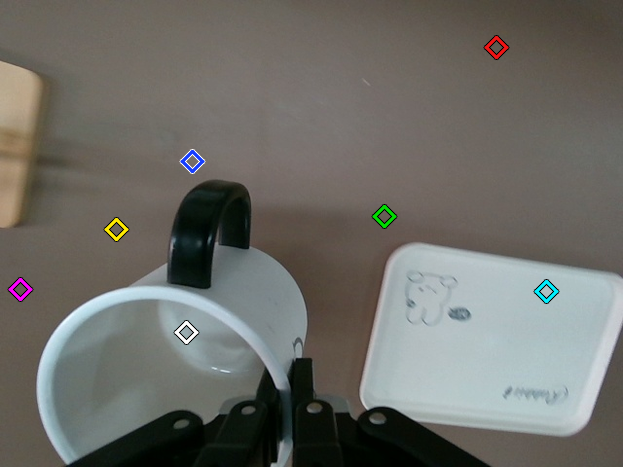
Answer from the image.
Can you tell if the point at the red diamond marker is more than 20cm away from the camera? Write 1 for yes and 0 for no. 1
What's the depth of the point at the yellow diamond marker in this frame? 40.1cm.
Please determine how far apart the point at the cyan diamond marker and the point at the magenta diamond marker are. 60.0cm.
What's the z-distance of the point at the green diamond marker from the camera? 42.1cm.
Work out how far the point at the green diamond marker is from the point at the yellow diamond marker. 29.2cm.
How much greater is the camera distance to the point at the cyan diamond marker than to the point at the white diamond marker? 24.1cm.
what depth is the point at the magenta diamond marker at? 40.6cm.
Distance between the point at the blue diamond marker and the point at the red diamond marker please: 34.2cm.
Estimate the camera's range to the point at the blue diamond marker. 39.4cm.
